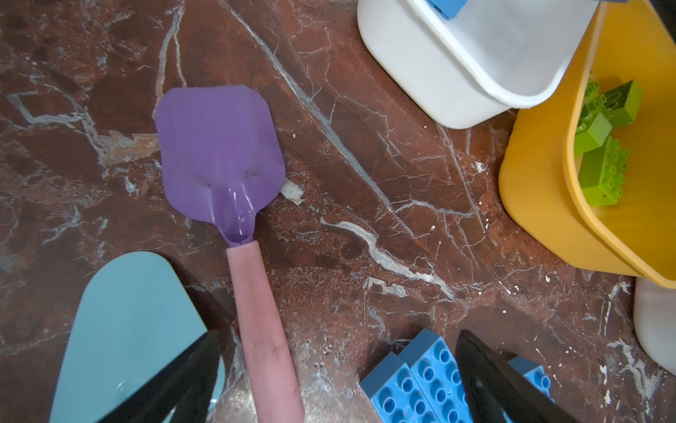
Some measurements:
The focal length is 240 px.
Operator: distance from camera to pixel x=337, y=303 in mm? Answer in JSON.
Robot: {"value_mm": 169}
Operator: Estimate how far from the lens pixel x=453, y=395 is. In mm, please. Answer in JSON.
Robot: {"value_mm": 164}
Operator: Give me the direct distance from pixel x=415, y=316 to pixel x=347, y=365. In mm, please. Answer in JSON.
Robot: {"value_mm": 62}
Operator: What's farther from the viewpoint: pixel x=121, y=181 or pixel x=347, y=365? Answer in JSON.
Robot: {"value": "pixel x=347, y=365"}
